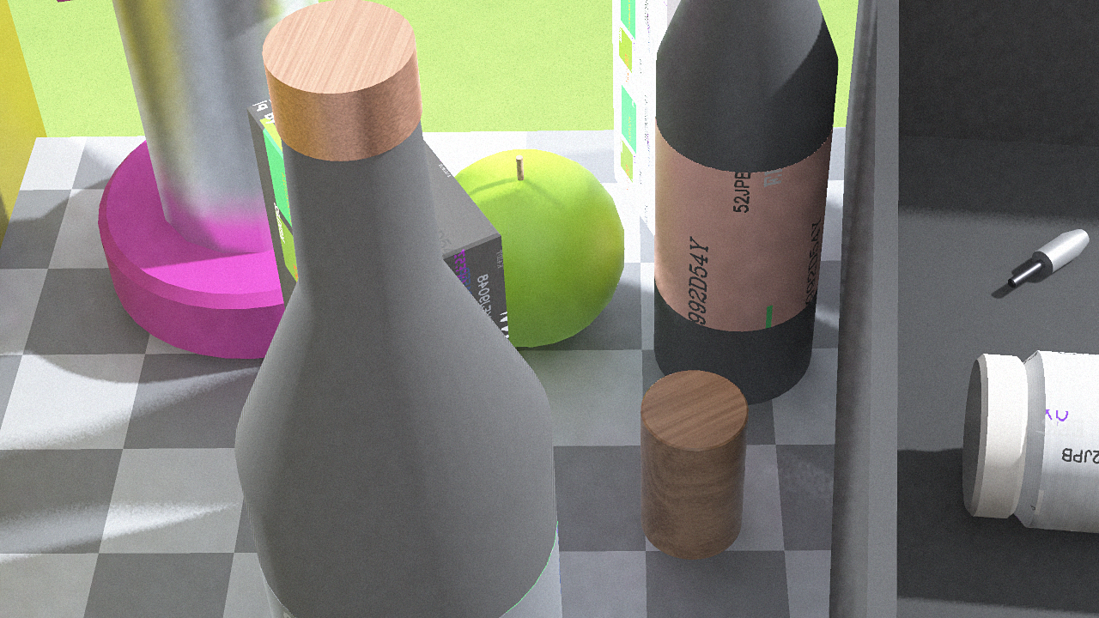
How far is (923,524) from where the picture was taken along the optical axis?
25.83 inches

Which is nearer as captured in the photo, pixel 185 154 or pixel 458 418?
pixel 458 418

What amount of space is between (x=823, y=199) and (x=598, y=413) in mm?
119

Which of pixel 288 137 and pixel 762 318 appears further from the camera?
pixel 762 318

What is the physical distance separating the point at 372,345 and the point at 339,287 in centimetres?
1.6

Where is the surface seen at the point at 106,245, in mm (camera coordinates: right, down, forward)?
(-171, -24, 728)

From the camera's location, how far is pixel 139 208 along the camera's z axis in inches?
29.03

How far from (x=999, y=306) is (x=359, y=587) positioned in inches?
14.60

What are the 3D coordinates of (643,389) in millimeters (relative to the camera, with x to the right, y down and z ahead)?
(35, 30, 709)

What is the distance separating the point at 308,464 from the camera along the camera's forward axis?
0.422 meters

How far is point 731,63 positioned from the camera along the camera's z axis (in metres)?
0.596

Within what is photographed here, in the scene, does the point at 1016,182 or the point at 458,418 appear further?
the point at 1016,182

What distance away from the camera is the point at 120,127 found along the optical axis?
2229 mm

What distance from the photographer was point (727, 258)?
648 millimetres

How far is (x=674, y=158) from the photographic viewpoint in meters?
0.631

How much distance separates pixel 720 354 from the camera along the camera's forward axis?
0.682 m

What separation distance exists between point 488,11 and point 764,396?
1719mm

